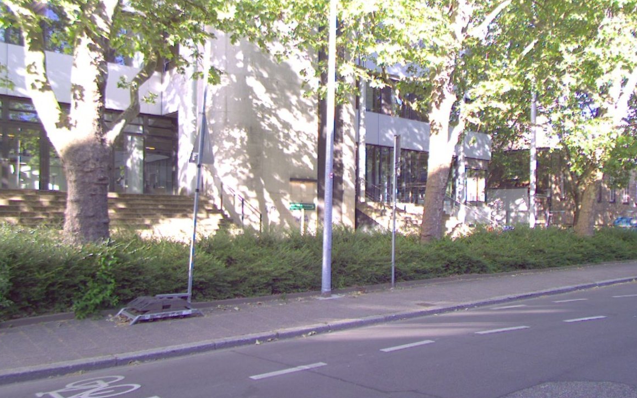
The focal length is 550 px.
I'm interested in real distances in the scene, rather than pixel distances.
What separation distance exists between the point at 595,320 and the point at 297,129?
45.3 ft

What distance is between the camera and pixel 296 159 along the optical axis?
20.5m

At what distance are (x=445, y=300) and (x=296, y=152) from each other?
11.1m

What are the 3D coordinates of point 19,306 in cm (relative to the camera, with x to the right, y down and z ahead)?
(-411, 142, 746)

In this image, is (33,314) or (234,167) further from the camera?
(234,167)

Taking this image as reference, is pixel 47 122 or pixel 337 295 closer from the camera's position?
pixel 47 122

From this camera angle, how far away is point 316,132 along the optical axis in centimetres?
2105

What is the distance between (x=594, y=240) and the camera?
19031 mm

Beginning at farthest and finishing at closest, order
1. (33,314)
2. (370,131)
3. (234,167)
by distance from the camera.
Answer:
(370,131) > (234,167) > (33,314)

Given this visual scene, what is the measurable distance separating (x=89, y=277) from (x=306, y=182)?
1331 centimetres

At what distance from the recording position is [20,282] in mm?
7409

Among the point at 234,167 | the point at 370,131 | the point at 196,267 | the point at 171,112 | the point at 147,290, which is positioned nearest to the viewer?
the point at 147,290

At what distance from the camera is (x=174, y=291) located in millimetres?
8797

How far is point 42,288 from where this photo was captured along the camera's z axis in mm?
7457

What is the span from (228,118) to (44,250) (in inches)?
468

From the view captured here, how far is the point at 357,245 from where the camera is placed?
41.2ft

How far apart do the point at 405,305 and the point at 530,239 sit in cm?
966

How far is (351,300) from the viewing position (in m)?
10.1

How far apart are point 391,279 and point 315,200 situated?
9.25m

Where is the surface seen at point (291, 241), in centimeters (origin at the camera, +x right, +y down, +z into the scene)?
(-57, 88, 1168)

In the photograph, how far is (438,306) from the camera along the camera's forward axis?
9803 millimetres

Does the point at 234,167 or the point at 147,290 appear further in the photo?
the point at 234,167

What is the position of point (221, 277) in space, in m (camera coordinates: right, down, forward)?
(-1.68, 1.31, 9.39)
